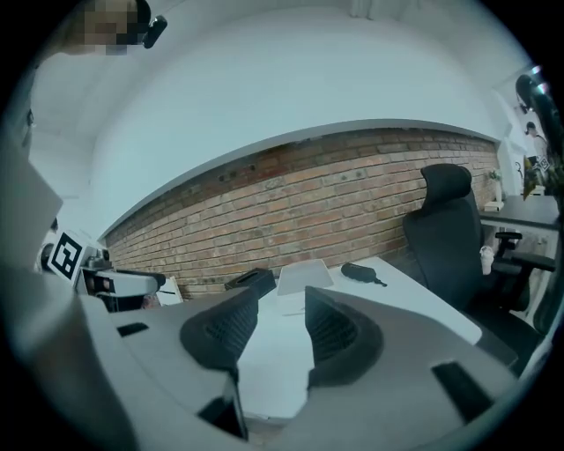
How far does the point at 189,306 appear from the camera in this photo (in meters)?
0.064

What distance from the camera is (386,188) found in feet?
1.939

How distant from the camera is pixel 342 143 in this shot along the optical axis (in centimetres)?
59.7

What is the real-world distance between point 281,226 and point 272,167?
310 mm

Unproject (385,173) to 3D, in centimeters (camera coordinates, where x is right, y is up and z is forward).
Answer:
(56.1, 27.6, 58.3)

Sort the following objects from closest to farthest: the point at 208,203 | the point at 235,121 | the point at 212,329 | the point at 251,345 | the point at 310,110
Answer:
the point at 212,329, the point at 251,345, the point at 310,110, the point at 235,121, the point at 208,203

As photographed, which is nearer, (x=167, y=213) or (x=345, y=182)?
(x=345, y=182)

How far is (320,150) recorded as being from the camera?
0.616 metres

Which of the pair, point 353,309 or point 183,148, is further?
point 183,148

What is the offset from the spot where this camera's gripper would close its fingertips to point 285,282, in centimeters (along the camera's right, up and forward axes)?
(2.1, -17.4, 38.7)

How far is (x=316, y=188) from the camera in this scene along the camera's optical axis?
64.0 cm

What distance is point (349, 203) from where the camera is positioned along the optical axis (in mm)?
627

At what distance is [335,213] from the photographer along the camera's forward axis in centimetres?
64.1

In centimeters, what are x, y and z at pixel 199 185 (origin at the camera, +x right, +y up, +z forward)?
(-49.7, 23.6, 71.8)

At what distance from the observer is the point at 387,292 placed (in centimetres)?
35.8

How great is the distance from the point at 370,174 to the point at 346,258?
0.461 m

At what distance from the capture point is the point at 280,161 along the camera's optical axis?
0.647 m

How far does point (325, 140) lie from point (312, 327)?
0.759 metres

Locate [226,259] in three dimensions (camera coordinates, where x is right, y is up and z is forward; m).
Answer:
(-0.328, -0.209, 0.741)

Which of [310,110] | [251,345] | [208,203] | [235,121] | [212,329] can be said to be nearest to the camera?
[212,329]

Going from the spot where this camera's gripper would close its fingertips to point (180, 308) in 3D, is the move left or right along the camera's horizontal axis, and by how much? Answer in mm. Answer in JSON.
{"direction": "left", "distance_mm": 53}

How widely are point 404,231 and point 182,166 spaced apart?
1.088 metres

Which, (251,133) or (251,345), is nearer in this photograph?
(251,345)

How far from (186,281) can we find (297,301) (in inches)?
34.23

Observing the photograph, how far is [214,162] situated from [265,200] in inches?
12.65

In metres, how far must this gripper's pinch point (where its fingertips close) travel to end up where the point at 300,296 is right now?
0.346

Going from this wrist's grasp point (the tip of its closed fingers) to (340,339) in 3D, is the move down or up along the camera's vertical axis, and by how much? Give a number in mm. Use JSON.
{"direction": "down", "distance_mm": 21}
